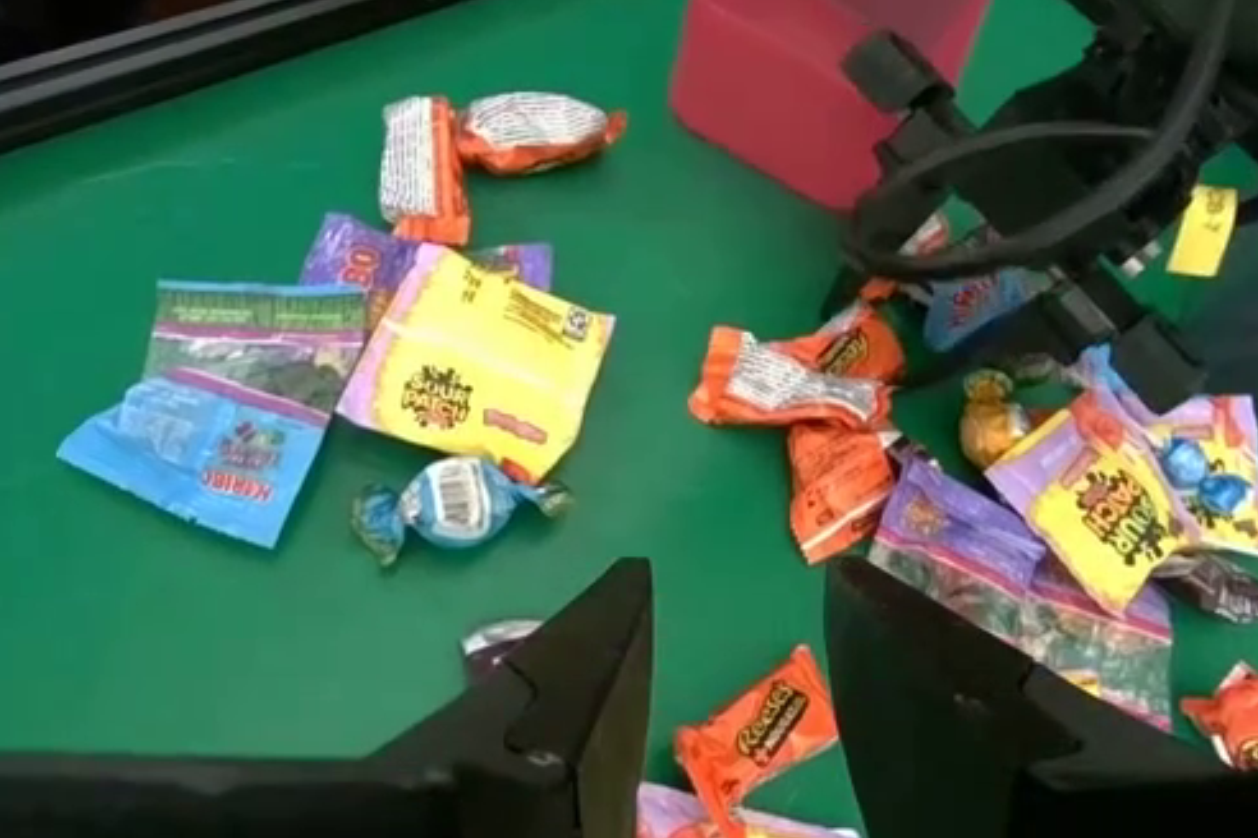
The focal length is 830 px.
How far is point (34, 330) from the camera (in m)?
0.276
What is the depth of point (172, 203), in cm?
31.2
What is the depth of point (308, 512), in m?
0.275
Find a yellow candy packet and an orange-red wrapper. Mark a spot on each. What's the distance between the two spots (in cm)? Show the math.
Yellow candy packet: pixel (469, 384), depth ≈ 29.2 cm
Orange-red wrapper: pixel (770, 729), depth ≈ 27.0 cm
Offset in the image plane ≈ 15.4 cm
Depth offset = 29.2 - 27.0 = 2.2 cm
Straight-line distance = √(offset in the image plane² + depth offset²) = √(15.4² + 2.2²) = 15.6 cm
